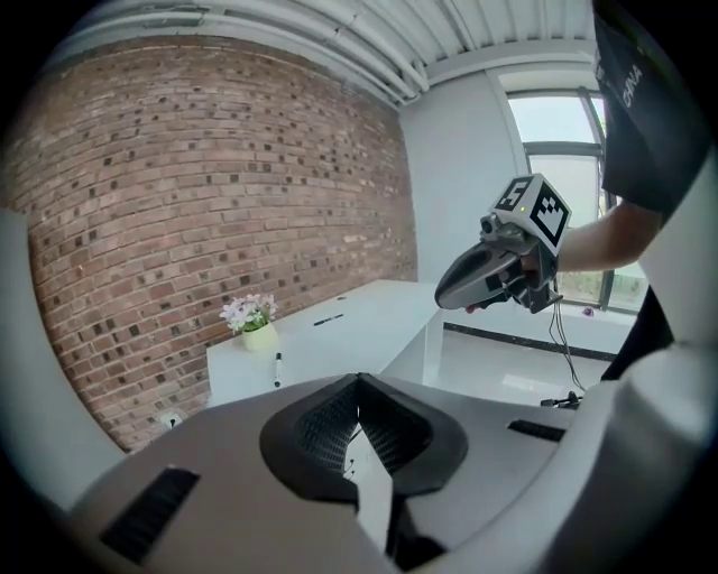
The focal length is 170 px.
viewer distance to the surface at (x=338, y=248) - 109.3 cm
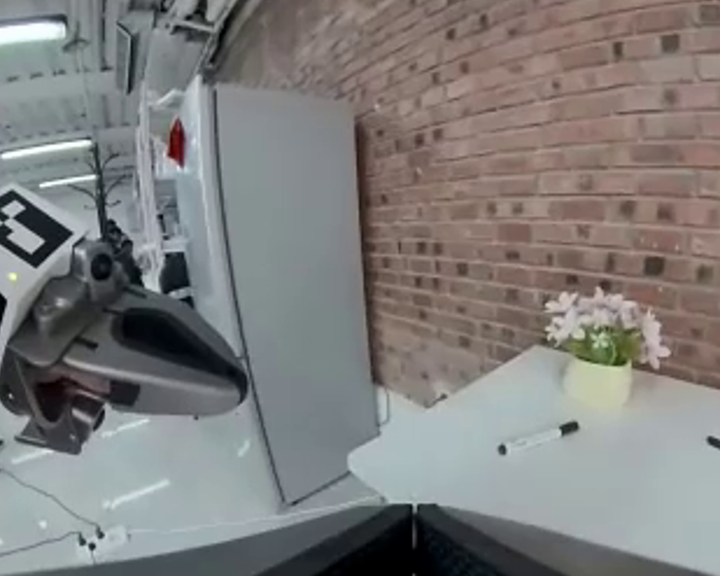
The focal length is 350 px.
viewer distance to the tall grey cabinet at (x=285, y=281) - 122.6 cm
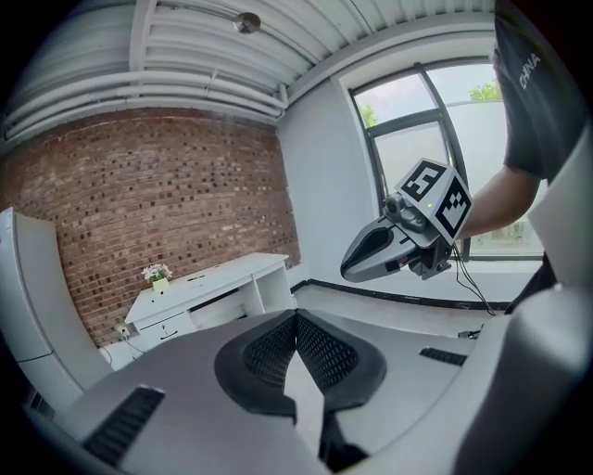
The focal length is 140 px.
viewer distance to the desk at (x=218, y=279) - 92.0 cm
